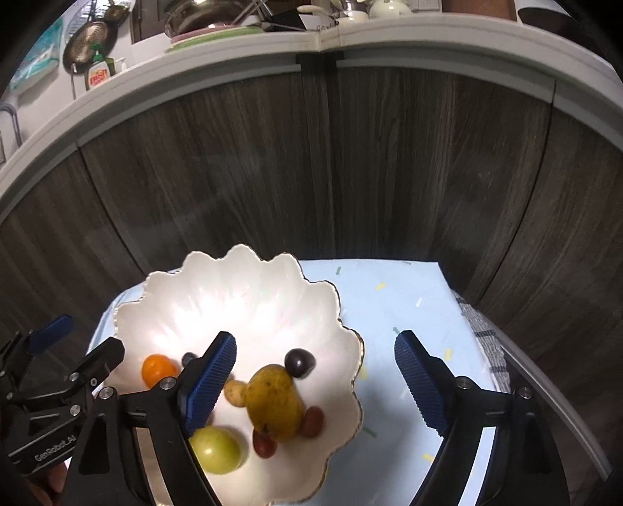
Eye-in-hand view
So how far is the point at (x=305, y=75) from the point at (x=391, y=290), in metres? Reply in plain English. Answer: Measured in 3D, the distance from the point at (x=305, y=75) to the point at (x=391, y=290) is 0.395 metres.
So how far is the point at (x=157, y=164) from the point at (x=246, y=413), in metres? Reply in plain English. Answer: Measured in 3D, the distance from the point at (x=157, y=164) to the point at (x=246, y=413) is 0.371 metres.
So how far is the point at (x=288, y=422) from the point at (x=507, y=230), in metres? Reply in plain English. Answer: Measured in 3D, the distance from the point at (x=288, y=422) to the point at (x=507, y=230) is 0.307 metres.
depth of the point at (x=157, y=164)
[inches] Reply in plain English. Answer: The point at (x=157, y=164) lies at roughly 11.6 inches from the camera.
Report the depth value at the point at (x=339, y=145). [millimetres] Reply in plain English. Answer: Along the camera's viewing axis, the point at (x=339, y=145) is 427 millimetres out.
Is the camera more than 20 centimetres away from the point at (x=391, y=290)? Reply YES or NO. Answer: YES
